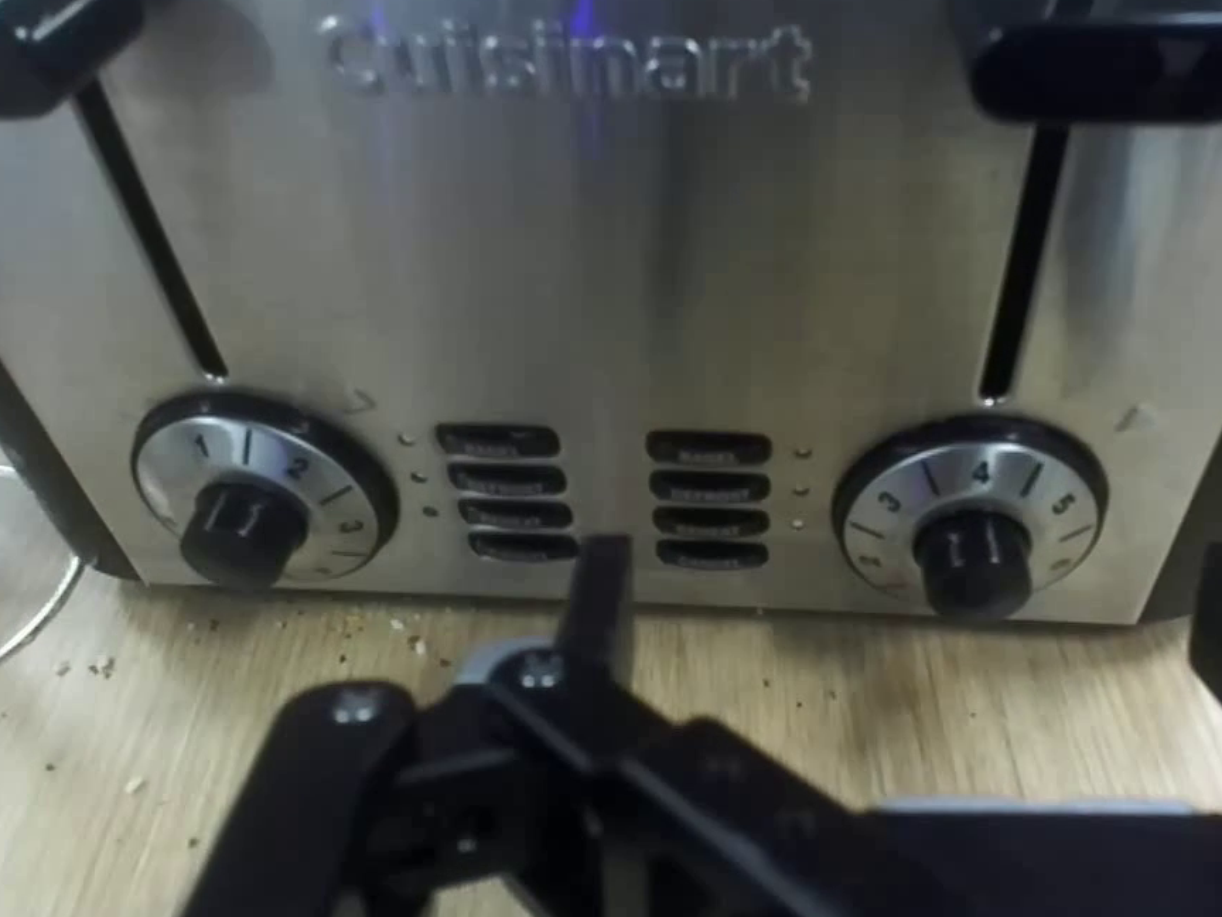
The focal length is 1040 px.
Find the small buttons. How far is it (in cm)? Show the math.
Location: (710, 486)
Edge pixels: (651, 485), (768, 490)
Size in pixels = √((768 - 651)² + (490 - 485)²) = 117 px
Actual size ≈ 2.3 cm
Distance = focal length × actual size / size in pixels = 1040 × 2.3 / 117 = 20.4 cm
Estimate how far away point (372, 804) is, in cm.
9.4
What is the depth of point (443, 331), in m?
0.178
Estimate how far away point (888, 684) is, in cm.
22.9
